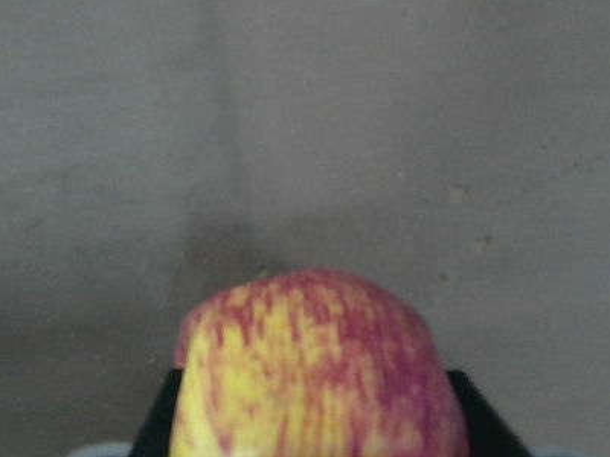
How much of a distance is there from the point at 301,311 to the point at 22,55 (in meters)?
0.083

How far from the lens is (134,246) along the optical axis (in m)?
0.162

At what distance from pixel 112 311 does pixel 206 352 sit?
50mm

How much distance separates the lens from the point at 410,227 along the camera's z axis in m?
0.166

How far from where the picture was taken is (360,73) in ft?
0.513

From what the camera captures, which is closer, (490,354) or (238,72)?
(238,72)

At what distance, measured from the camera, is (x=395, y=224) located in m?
0.166

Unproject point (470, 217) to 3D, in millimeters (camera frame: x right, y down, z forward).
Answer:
(38, -3, 167)

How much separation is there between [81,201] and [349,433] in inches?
3.26

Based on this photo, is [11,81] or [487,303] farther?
[487,303]

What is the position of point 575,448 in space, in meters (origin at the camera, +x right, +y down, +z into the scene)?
(0.066, 0.054, 0.184)

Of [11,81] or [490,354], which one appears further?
[490,354]

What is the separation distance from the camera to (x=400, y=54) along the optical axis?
0.156 m

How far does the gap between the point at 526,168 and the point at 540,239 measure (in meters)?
0.017

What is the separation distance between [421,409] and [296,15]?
0.279ft

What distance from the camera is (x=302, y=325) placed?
0.401ft

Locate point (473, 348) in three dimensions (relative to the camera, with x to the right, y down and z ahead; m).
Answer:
(0.040, 0.028, 0.175)

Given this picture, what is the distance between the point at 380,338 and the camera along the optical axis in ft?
0.401

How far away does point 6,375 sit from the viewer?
167mm

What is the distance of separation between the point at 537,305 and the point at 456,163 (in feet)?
0.131

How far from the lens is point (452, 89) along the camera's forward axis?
0.521 feet
